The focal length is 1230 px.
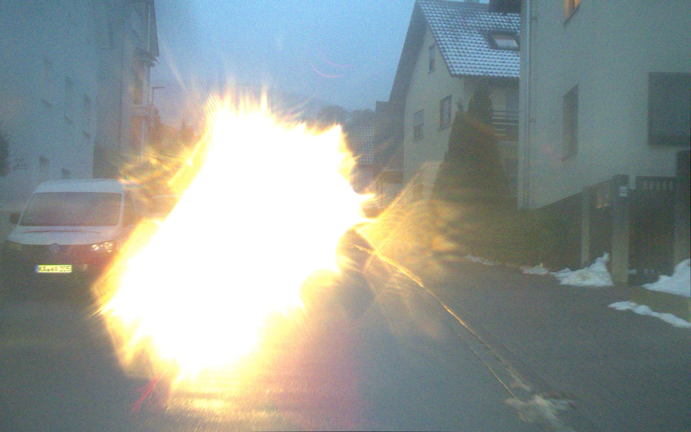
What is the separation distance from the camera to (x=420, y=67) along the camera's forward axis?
5915cm

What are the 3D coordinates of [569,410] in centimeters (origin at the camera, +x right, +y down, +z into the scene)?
(159, 139, 870)

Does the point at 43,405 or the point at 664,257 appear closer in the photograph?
the point at 43,405

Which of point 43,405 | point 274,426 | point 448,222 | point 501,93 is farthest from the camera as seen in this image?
point 501,93

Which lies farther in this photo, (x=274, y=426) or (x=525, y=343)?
(x=525, y=343)

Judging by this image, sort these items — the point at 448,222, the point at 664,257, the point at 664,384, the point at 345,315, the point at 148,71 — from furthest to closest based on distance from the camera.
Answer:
1. the point at 148,71
2. the point at 448,222
3. the point at 664,257
4. the point at 345,315
5. the point at 664,384

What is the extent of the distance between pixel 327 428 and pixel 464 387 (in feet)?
7.11

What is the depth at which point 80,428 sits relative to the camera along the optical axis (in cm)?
814

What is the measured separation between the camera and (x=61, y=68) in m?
33.4

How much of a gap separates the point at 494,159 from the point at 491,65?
7.71m

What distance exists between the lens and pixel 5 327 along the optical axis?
1438 cm

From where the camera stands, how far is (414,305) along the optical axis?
17.0 metres

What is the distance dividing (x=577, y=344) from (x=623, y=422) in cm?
398

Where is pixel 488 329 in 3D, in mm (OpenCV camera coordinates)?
(1607, 1301, 13635)

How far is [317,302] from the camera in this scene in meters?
18.2

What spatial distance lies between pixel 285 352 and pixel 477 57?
4025 cm

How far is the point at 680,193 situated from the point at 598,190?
8.69 feet

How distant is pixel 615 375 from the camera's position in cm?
1028

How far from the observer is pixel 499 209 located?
103 feet

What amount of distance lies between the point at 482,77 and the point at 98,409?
43276mm

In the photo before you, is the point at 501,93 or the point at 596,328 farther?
the point at 501,93

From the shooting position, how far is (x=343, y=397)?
31.1 feet

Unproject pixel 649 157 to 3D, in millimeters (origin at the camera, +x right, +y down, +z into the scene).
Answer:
(5413, -948, 21819)
